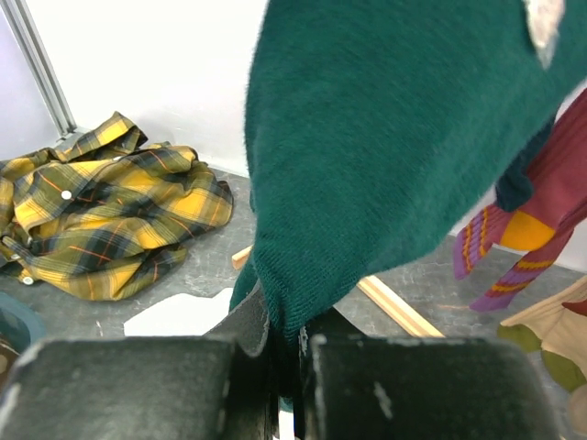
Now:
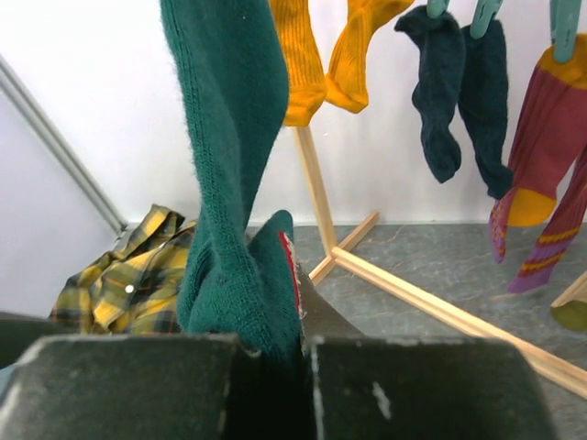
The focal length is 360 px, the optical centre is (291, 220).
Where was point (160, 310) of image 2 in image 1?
[98, 228]
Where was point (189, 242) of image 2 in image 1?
[150, 164]
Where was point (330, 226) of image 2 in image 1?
hidden
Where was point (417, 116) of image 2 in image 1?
hidden
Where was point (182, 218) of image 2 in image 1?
[145, 138]
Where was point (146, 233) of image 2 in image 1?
[99, 141]
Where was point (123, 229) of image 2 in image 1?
[70, 130]
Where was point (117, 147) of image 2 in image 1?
[91, 32]
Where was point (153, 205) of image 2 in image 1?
[116, 113]
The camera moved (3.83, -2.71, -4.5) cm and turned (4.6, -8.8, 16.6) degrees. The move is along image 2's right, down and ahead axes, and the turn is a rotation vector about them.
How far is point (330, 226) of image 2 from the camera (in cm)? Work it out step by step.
Match in image 1: hidden, so can't triangulate
Depth by eye ≈ 61.3 cm
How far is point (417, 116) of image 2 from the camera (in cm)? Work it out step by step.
Match in image 1: hidden, so can't triangulate
Depth by eye ≈ 57.3 cm
